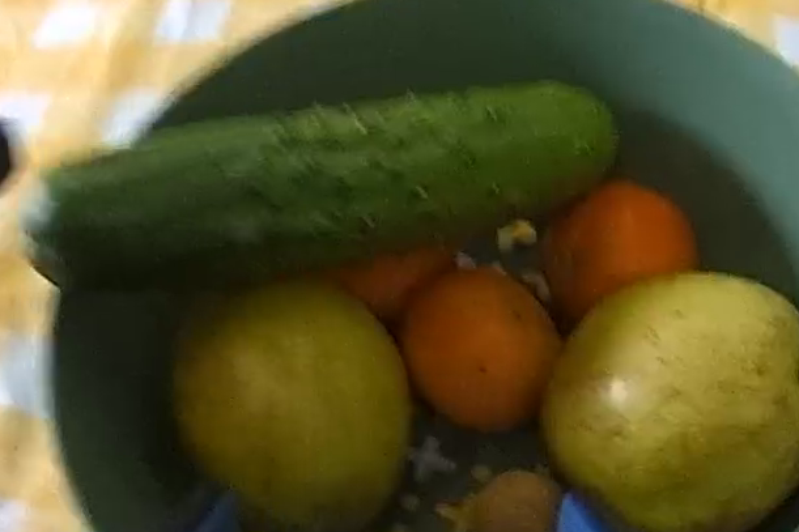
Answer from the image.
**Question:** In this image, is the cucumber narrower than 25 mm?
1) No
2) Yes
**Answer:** 1)

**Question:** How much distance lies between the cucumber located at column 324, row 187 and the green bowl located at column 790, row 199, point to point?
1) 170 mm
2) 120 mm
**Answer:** 2)

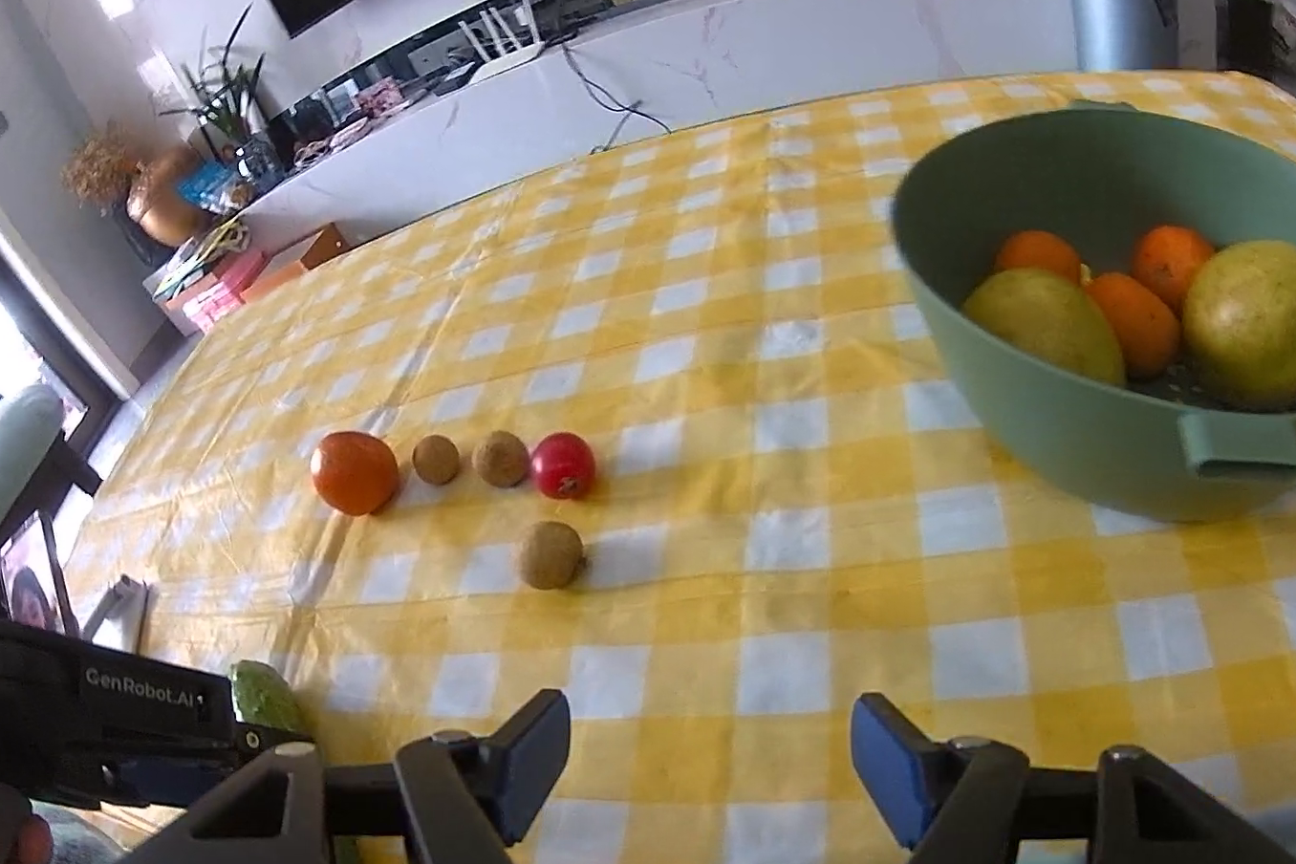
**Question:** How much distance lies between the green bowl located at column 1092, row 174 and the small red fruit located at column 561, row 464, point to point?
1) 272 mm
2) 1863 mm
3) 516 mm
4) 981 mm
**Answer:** 1)

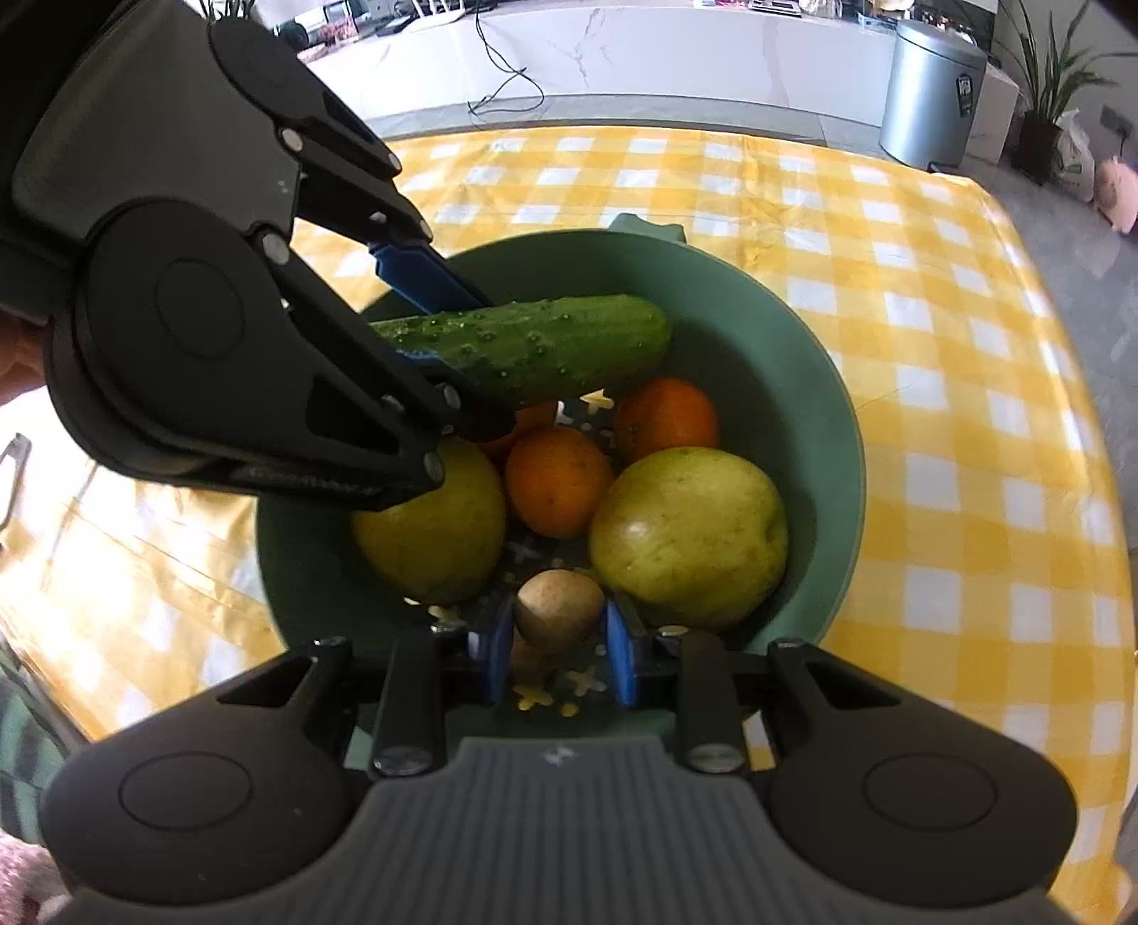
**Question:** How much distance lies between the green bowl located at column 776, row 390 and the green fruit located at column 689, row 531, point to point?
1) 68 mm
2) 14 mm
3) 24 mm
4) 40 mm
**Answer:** 1)

